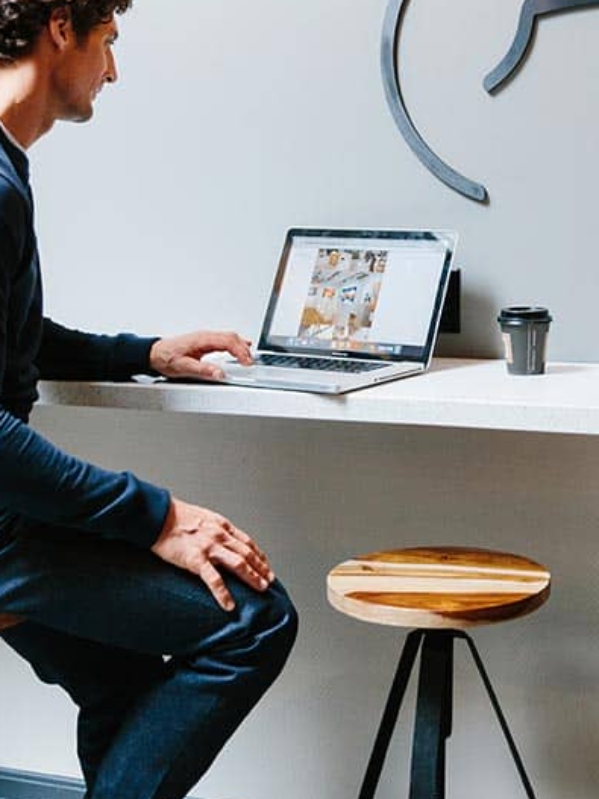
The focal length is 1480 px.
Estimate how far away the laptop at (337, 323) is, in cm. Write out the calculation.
Opposite edges: (222, 363), (430, 363)
Physical span ≈ 33.3 cm
Span in the image = 430 - 222 = 208 px
Distance from the camera = focal length * physical span / span in the image = 1480 * 33.3 / 208 = 236.9 cm
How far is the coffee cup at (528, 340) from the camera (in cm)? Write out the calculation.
Opposite edges: (524, 305), (524, 376)
Physical span ≈ 10.3 cm
Span in the image = 376 - 305 = 71 px
Distance from the camera = focal length * physical span / span in the image = 1480 * 10.3 / 71 = 214.7 cm
